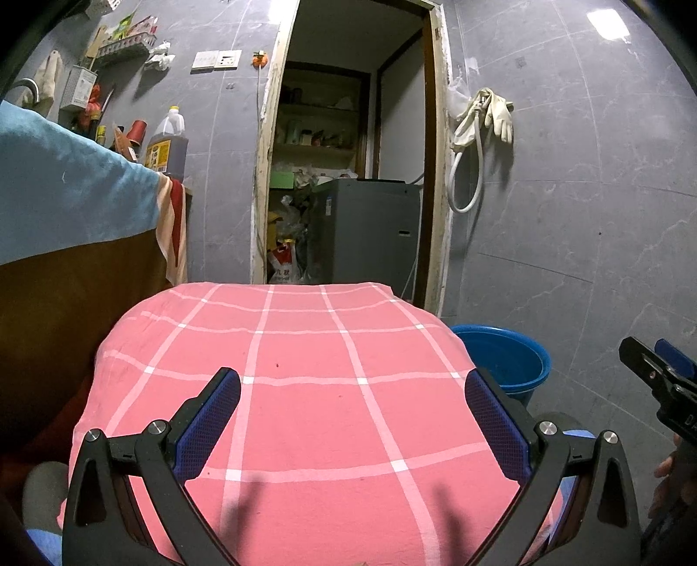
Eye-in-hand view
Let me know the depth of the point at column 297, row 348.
Maybe 0.285 meters.
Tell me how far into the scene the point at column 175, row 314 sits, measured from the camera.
I'd estimate 0.313 meters.
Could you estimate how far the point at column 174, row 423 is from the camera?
0.066 meters, roughly.
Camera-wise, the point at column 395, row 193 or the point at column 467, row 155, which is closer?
Pretty sure it's the point at column 467, row 155.
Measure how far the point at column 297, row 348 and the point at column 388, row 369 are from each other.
Close to 0.101 meters.
